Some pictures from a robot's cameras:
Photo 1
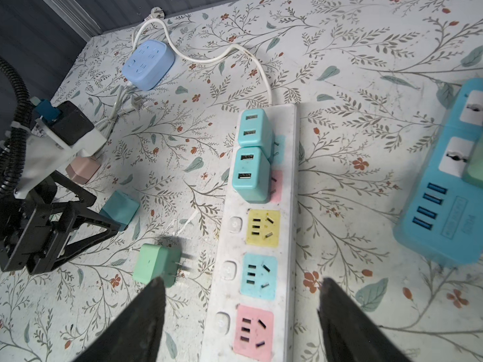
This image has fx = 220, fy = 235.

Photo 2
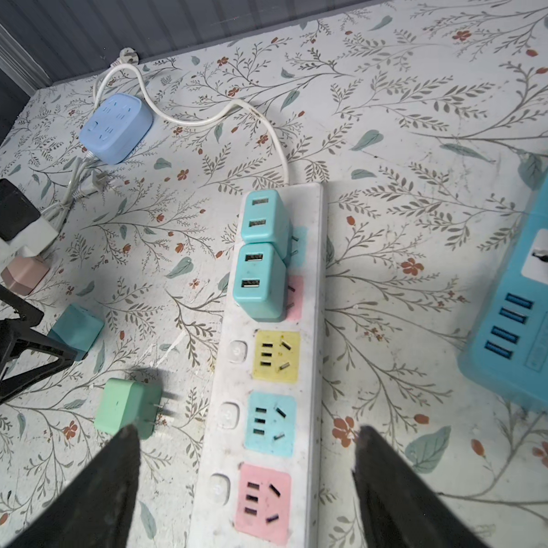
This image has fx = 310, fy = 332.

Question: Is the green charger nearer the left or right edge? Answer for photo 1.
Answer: left

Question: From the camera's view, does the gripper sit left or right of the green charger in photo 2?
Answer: right

